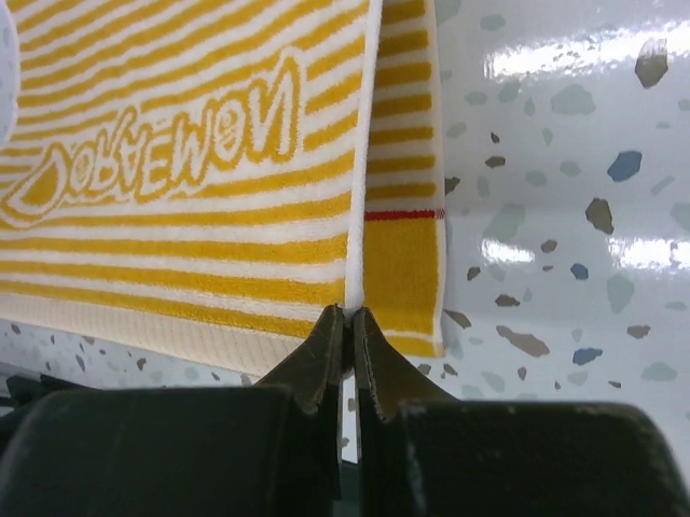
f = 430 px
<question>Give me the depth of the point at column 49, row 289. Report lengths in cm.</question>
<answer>about 26.3 cm</answer>
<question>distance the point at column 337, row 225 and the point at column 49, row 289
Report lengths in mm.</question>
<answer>about 208 mm</answer>
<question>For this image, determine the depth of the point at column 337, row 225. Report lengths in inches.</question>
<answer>about 6.9 in</answer>
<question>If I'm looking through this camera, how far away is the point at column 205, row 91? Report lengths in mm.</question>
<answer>about 247 mm</answer>
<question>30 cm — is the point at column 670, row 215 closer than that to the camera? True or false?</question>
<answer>true</answer>
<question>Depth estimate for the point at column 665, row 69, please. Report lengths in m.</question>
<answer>about 0.186 m</answer>
